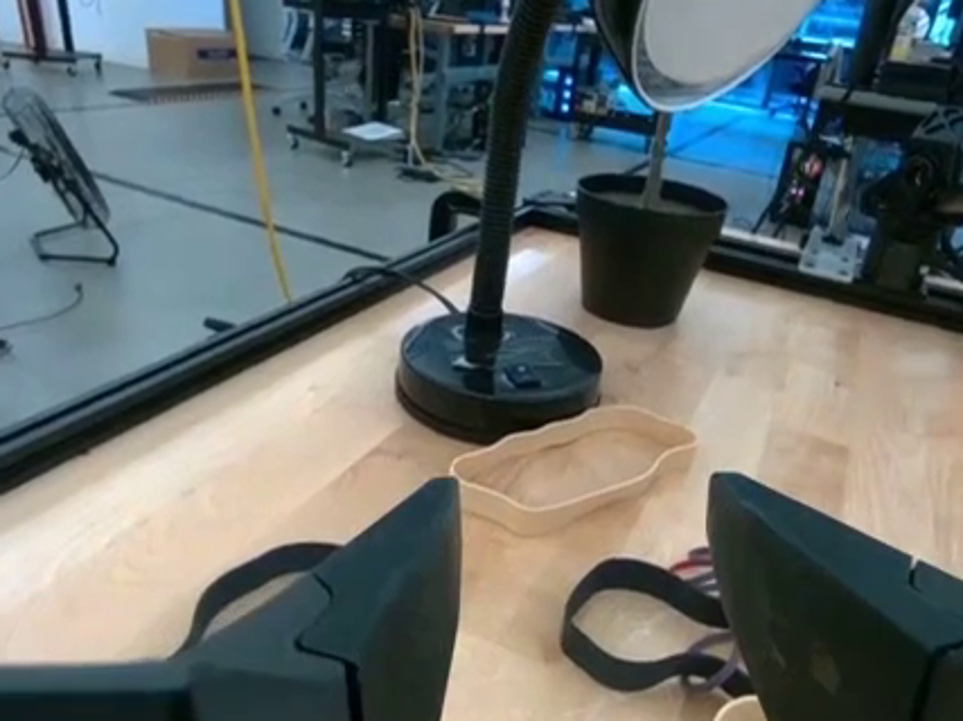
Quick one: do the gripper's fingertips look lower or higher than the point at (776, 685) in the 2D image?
higher
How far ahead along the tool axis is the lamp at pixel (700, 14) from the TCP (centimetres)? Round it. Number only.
21
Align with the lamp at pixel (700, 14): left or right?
right
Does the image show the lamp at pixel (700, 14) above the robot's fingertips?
yes
